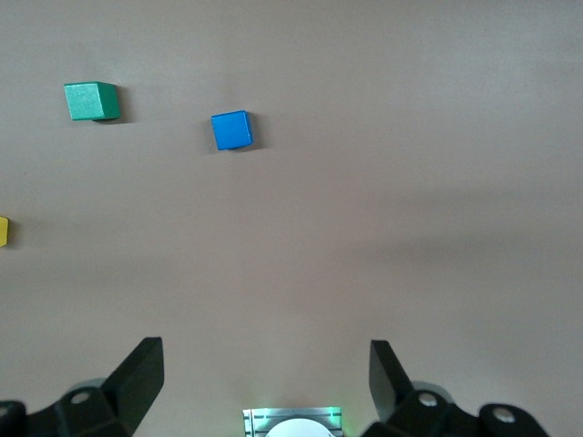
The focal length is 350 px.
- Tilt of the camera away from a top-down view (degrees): 16
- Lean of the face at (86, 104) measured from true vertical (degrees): 89
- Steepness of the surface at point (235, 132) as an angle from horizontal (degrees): 0
